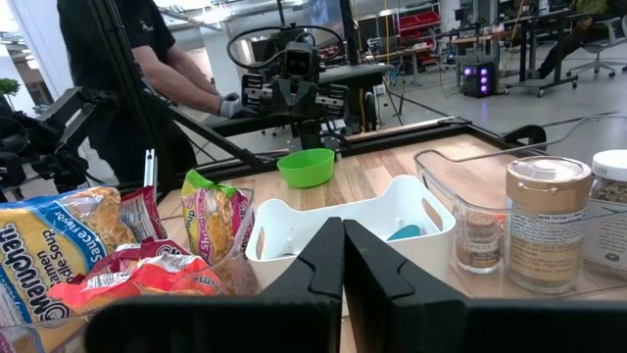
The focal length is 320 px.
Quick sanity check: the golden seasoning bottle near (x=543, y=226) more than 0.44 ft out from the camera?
yes
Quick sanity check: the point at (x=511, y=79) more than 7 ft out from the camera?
yes
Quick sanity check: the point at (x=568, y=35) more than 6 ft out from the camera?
yes
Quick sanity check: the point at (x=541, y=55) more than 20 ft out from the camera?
no
